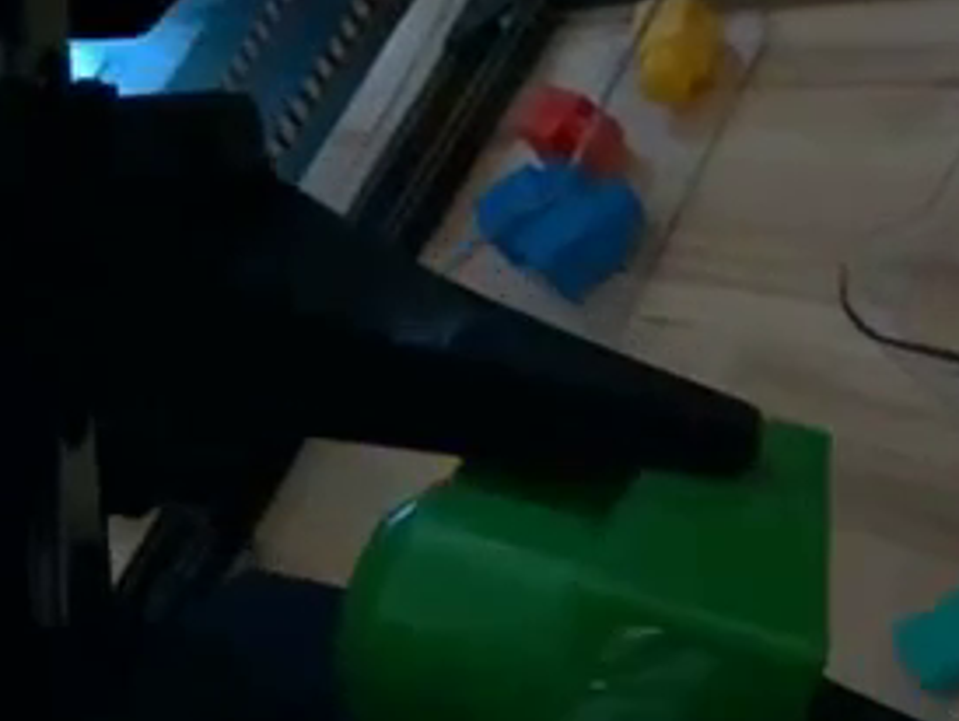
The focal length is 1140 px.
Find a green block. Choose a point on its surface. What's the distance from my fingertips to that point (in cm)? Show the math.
Where the fingertips would meet: pixel (482, 677), depth: about 10.9 cm
Green block: pixel (582, 642), depth: about 9.2 cm
Ahead = object depth - fingertip depth = 9.2 - 10.9 = -1.7 cm
Right of the fingertips: about 0.7 cm
Down from the fingertips: about -0.6 cm
Straight-line distance = sqrt(ahead^2 + right^2 + down^2) = sqrt((-1.7)^2 + 0.7^2 + (-0.6)^2) = 1.9 cm
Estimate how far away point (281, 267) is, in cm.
12.3
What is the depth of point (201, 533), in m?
0.691
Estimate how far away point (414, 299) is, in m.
0.120
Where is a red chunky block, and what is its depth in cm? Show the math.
Position in the image: (558, 110)
Edges: (519, 112), (625, 147)
Size in the image = sqrt((625 - 519)^2 + (147 - 112)^2) = 112 px
True size: about 6.3 cm
Distance = focal length * true size / size in the image = 1140 * 6.3 / 112 = 64.1 cm
